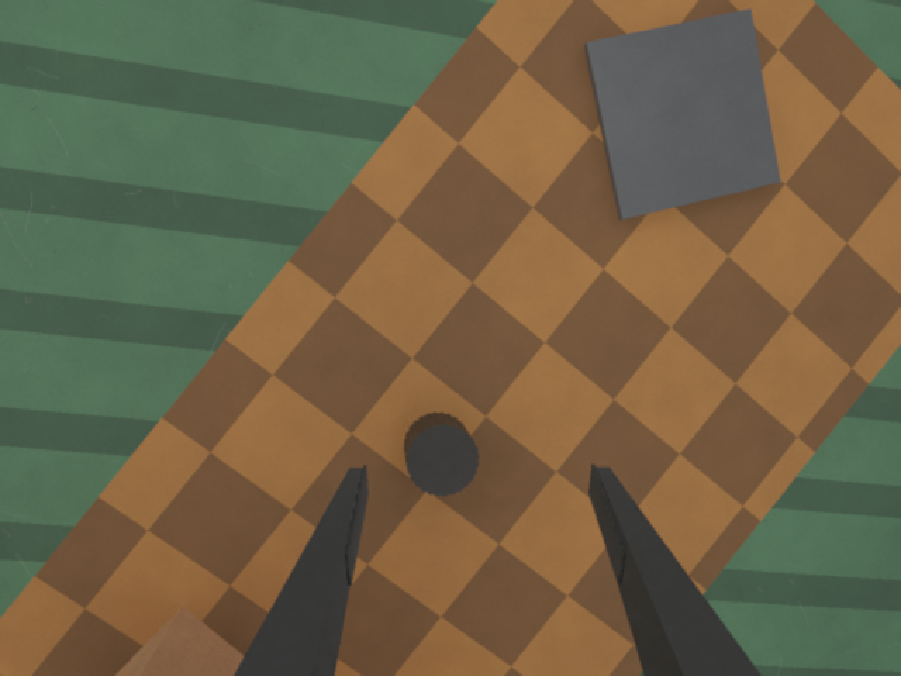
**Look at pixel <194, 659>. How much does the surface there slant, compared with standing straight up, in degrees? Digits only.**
0

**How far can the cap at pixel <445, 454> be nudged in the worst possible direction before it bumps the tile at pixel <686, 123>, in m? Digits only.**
0.105

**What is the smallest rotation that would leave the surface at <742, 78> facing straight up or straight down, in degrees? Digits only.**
0

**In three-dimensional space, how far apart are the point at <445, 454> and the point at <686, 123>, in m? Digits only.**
0.165

